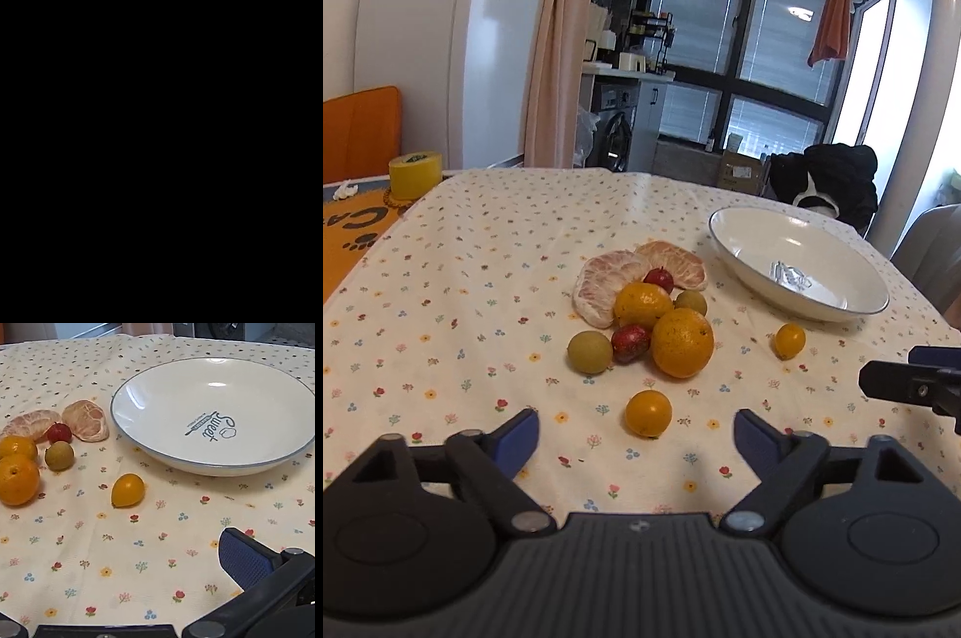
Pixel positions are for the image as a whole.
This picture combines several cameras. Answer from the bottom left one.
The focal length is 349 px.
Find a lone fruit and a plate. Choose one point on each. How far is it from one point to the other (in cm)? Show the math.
Lone fruit: pixel (127, 490), depth ~ 27.1 cm
Plate: pixel (128, 413), depth ~ 34.6 cm
Offset across the image ~ 6.7 cm
Depth offset = 34.6 - 27.1 = 7.5 cm
Distance = sqrt(offset across the image**2 + depth offset**2) = sqrt(6.7**2 + 7.5**2) = 10.1 cm
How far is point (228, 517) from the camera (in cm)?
24.8
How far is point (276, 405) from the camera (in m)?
0.339
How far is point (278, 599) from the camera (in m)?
0.065
